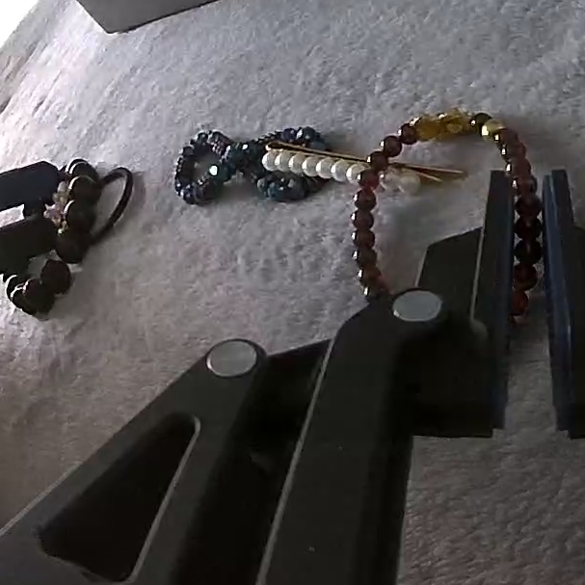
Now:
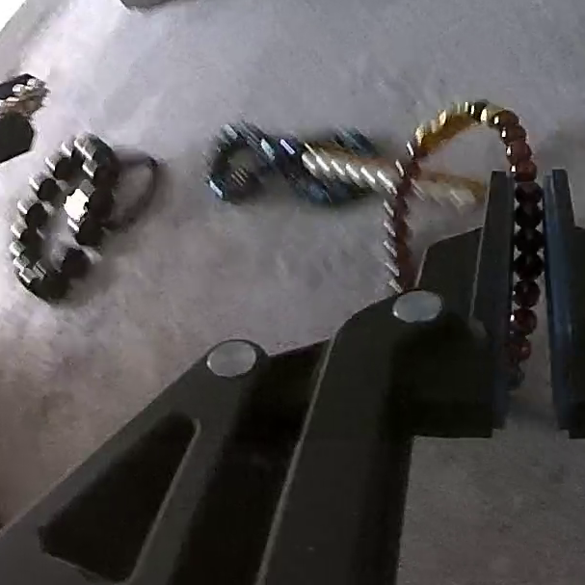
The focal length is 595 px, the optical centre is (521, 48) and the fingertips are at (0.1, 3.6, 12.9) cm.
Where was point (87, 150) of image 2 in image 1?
[70, 170]
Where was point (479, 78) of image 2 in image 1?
[425, 69]
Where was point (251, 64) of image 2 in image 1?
[218, 74]
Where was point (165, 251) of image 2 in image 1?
[138, 258]
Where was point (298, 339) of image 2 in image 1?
[255, 333]
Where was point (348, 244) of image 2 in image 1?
[302, 237]
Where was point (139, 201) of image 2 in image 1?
[115, 213]
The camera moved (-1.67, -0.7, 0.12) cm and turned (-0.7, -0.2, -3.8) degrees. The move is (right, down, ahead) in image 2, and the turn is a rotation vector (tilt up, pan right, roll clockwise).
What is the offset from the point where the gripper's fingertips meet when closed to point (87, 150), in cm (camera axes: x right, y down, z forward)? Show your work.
Match in image 1: (70, 170)
Lens distortion: too large to triangulate
Depth by eye ~ 21.6 cm
Right of the camera ~ -19.9 cm
Down from the camera ~ 4.7 cm
Offset = (right, down, depth) - fingertips = (-19.9, 4.7, 21.6) - (0.1, 3.6, 12.9) = (-20.0, 1.1, 8.7) cm
Between the fingers? no
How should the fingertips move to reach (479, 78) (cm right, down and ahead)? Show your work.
Match in image 1: (425, 69)
Lens distortion: small
Without the rotation = (425, 69) rotated by (0.7, 0.2, 3.8) degrees = (426, 55)
Parallax in x = 426 - 479 = -53 px
Pixels from centre = 426 - 521 = -95 px
Depth = (focal length * move right - pixels from centre * move ahead) / parallax = (595 * (-1.67) - (-95) * 0.12) / (-53) = (-993.65 - (-11.4)) / (-53) = -982.25 / (-53) = 18.5 cm
Right of the camera = (x - centre x) * depth / focal length = (479 - 521) * 18.5 / 595 = -1.3 cm
Down from the camera = (y - centre y) * depth / focal length = (78 - 48) * 18.5 / 595 = 0.9 cm
Offset = (right, down, depth) - fingertips = (-1.3, 0.9, 18.5) - (0.1, 3.6, 12.9) = (-1.4, -2.7, 5.6) cm
Between the fingers? no
